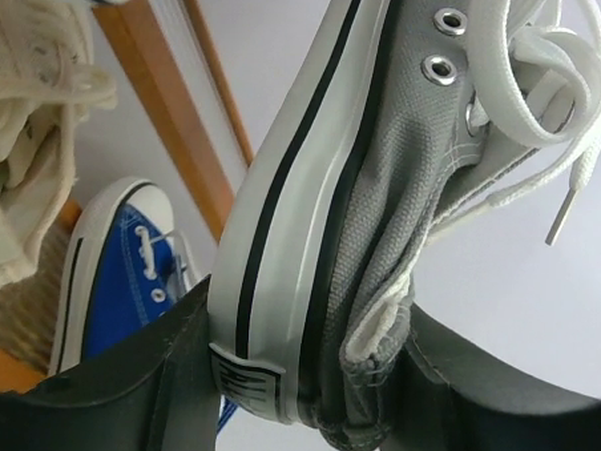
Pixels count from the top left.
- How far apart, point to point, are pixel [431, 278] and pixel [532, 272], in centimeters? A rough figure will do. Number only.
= 9
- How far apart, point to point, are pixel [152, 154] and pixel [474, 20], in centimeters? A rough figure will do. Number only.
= 35
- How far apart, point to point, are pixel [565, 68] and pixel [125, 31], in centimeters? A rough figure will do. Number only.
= 13
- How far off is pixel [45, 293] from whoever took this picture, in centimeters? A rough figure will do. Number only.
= 32
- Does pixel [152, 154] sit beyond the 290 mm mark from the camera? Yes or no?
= Yes
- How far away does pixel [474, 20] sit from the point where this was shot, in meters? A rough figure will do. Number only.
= 0.12
